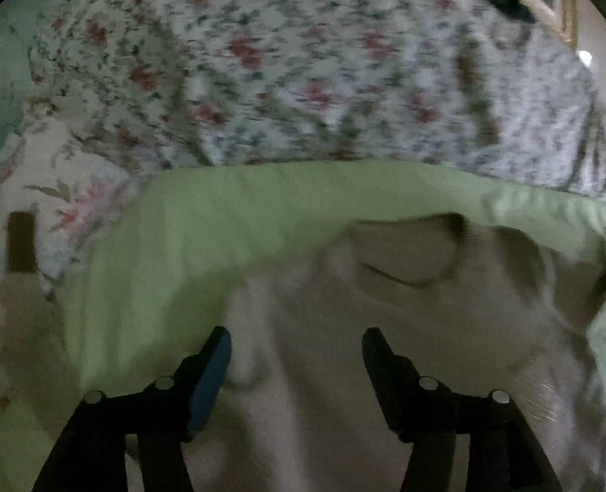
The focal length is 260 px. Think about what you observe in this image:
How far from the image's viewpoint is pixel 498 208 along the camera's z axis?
336 mm

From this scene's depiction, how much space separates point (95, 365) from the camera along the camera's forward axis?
17.0cm

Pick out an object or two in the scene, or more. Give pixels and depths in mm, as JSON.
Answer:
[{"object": "cream knitted sweater", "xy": [344, 360], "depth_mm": 196}, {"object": "light green sheet", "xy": [216, 215], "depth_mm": 285}, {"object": "floral bedspread", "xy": [302, 83], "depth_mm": 278}]

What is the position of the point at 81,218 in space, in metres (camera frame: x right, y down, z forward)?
(-0.267, -0.039, 0.235)

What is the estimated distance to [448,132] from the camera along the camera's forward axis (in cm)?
33.6

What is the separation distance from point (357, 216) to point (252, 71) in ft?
0.696

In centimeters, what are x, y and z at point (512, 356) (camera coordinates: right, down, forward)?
(21.1, 10.7, 18.4)

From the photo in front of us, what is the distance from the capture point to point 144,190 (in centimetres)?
30.4

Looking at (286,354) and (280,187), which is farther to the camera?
(280,187)

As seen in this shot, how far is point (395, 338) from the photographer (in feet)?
0.686

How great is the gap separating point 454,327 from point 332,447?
6.15 inches

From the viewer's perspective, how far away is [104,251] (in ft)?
0.807

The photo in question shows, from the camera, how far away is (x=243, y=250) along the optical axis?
26.0cm

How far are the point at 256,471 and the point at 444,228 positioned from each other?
307mm

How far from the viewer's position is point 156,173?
327mm

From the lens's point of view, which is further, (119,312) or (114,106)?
(114,106)

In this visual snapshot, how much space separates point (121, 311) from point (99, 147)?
24.6 cm

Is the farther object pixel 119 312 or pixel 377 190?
pixel 377 190
